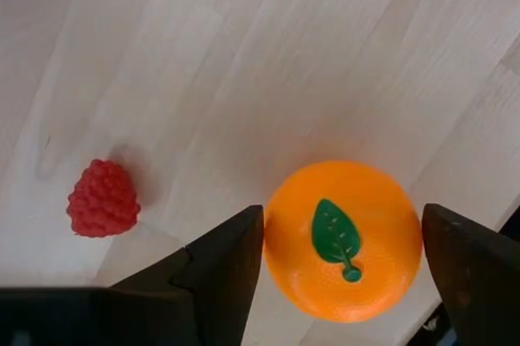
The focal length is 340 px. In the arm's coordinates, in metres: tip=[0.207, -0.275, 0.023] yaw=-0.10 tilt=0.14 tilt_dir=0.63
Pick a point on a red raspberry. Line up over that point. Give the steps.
Red raspberry: pixel (103, 198)
Where the gripper would land: (334, 219)
Offset right in the picture ≈ -0.076 m
Offset up in the picture ≈ 0.004 m
Picture right, in the arm's axes = (cos(yaw), sin(yaw)) = (cos(-0.10), sin(-0.10)) = (0.995, -0.100)
Picture up, in the arm's axes = (-sin(yaw), cos(yaw)) = (0.100, 0.995)
Move = offset right * picture right + offset up * picture up = -0.076 * (0.995, -0.100) + 0.004 * (0.100, 0.995) = (-0.075, 0.012) m
Target = tip + move = (0.207, -0.275) + (-0.075, 0.012) = (0.132, -0.263) m
Distance to move = sqrt((-0.075)^2 + 0.012^2) = 0.076 m
Lined up already (within 0.02 m)? 0.076 >= 0.02, so no
